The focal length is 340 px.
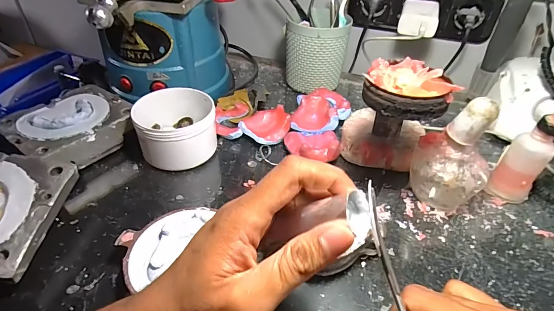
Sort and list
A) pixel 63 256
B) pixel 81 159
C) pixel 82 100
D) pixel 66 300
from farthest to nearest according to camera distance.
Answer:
pixel 82 100 → pixel 81 159 → pixel 63 256 → pixel 66 300

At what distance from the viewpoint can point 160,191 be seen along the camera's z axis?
0.37 metres

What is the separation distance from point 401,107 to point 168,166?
10.21 inches

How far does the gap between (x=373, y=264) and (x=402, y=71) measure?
0.581ft

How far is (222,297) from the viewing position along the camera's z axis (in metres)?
0.17

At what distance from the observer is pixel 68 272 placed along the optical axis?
11.64 inches

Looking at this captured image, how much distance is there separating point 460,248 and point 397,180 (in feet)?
0.32

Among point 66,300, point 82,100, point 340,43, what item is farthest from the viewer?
point 340,43

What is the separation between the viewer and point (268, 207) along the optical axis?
18.1cm

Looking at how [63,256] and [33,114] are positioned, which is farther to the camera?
[33,114]

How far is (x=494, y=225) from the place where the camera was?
0.35 metres

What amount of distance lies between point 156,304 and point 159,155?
22.3cm

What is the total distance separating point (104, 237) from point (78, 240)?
1.00 inches

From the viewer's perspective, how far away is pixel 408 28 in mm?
482

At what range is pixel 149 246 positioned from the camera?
0.29 metres

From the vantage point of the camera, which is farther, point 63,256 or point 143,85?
point 143,85

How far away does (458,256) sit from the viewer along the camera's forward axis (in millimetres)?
321

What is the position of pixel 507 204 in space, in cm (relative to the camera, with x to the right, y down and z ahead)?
(25.7, 5.5, 37.5)

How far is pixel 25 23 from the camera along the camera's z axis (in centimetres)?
79.5

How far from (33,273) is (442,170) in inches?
15.19

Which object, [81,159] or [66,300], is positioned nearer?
[66,300]

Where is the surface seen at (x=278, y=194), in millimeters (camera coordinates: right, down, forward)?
(1, 21, 182)

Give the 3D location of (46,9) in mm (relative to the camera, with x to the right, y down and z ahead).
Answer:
(-542, -344, 792)
